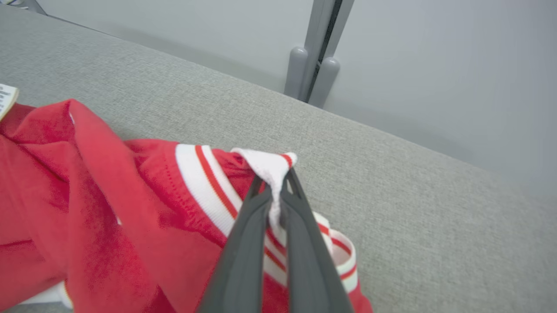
So how far away from us is the spot at pixel [239, 85] in this picture in mm? Reply in plain English.
Judging by eye, the spot at pixel [239, 85] is 246 mm from the camera.
Check: the spot at pixel [180, 115] nearer than 97 mm to camera?
no
What depth would a depth sensor at the camera report for the spot at pixel [199, 140] in mm? Reply in plain English.
The spot at pixel [199, 140] has a depth from the camera of 188 mm.
The spot at pixel [179, 117] is how far from the camera in mm? Reply in plain English.
The spot at pixel [179, 117] lies at roughly 202 mm from the camera.
The spot at pixel [508, 132] is how far from the camera in mm? Reply in plain English.
The estimated depth of the spot at pixel [508, 132] from the camera is 409 mm.
